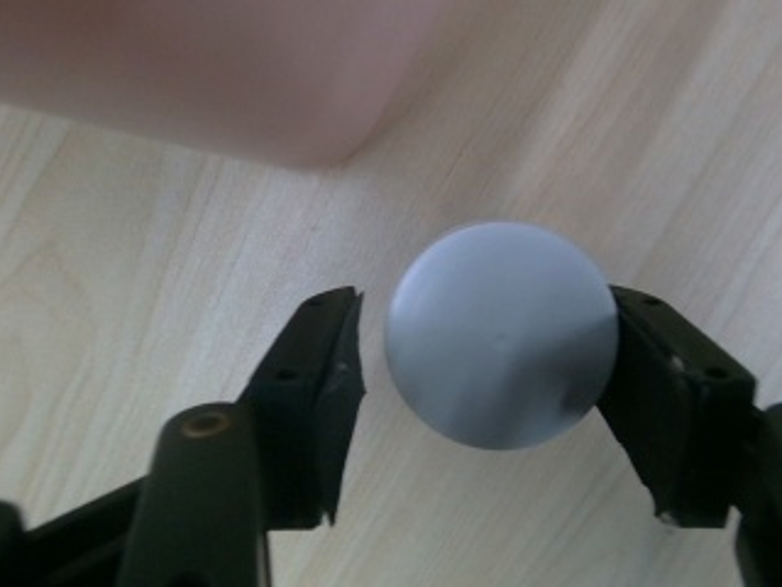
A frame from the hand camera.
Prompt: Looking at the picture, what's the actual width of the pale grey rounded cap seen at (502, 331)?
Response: ~3.9 centimetres

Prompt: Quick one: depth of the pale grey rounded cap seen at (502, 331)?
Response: ~8.9 centimetres

